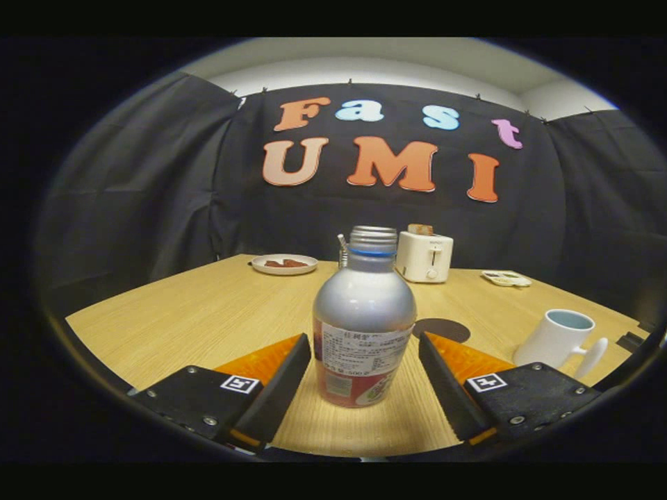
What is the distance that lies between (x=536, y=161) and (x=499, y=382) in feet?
4.123

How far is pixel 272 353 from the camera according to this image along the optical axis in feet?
0.396

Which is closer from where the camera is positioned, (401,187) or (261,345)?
(261,345)

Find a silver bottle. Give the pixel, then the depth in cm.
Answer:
(364,319), 12.7 cm

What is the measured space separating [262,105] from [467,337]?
1.309 m

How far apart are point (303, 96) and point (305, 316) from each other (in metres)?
1.102

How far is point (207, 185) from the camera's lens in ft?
3.164

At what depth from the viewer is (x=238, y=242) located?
40.69 inches

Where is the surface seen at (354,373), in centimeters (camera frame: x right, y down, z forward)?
(1.3, 9.9, 13.8)

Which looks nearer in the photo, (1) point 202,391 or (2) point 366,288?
(1) point 202,391

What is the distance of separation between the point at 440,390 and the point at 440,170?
0.943 m

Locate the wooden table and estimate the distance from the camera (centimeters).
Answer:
(200,312), 32.7 centimeters

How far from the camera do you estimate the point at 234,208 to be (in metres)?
0.999

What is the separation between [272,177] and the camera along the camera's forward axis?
0.943 m

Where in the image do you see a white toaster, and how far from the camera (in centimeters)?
(424,256), 56.6 centimeters

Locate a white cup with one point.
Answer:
(560,337)

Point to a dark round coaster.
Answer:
(444, 328)

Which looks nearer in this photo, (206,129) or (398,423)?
(398,423)

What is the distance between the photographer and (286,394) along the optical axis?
0.311ft

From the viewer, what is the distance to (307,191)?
92.6 cm

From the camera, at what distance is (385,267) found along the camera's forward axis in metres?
0.141

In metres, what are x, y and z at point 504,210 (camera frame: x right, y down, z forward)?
(0.741, -0.215, 0.783)

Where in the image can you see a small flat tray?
(506,279)
